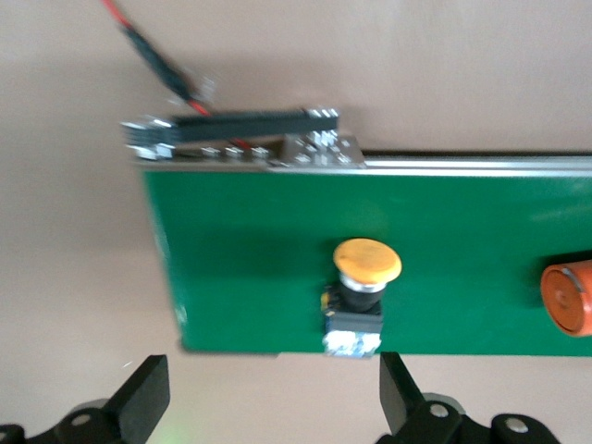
I'm wondering whether the yellow-capped button at [366, 261] is less wide than 9cm. Reply YES or NO.

YES

Give an estimate of the distance between the orange can at [566, 282] and the yellow-capped button at [366, 261].

About 11.9cm

What depth would a depth sensor at the camera report for the yellow-capped button at [366, 261]?

About 21.6cm

How far away from the viewer does the orange can sit?

About 21.1cm

